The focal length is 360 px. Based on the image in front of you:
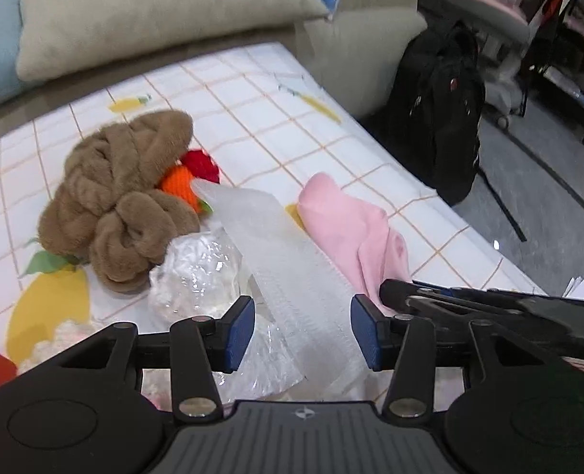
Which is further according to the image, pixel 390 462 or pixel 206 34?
pixel 206 34

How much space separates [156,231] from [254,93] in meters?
0.23

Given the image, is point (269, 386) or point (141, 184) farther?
point (141, 184)

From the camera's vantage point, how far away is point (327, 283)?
220mm

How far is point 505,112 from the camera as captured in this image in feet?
3.62

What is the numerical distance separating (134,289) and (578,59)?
2212 mm

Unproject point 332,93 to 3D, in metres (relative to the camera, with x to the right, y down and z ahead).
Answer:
(0.077, -0.277, 0.649)

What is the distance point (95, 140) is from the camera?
23.2cm

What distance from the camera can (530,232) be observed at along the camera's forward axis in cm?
85.0

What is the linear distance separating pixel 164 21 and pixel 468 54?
71.9cm

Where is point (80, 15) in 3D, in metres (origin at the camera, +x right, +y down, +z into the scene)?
(-0.249, -0.251, 0.300)

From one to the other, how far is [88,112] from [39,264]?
18.5 cm

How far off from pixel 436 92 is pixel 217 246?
599mm

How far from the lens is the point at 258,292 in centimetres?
18.6

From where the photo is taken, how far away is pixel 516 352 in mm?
74

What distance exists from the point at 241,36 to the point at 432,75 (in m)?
0.38

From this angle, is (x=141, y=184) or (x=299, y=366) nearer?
(x=299, y=366)

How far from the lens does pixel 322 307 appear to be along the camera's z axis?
0.653ft

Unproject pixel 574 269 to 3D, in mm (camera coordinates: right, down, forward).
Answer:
(813, 108, 793)

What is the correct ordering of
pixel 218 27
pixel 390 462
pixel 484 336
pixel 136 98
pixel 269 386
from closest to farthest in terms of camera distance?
pixel 390 462
pixel 484 336
pixel 269 386
pixel 136 98
pixel 218 27

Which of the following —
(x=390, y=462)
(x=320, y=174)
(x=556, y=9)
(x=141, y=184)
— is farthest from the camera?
(x=556, y=9)

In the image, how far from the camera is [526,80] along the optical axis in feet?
3.66

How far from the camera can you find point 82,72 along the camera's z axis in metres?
0.36
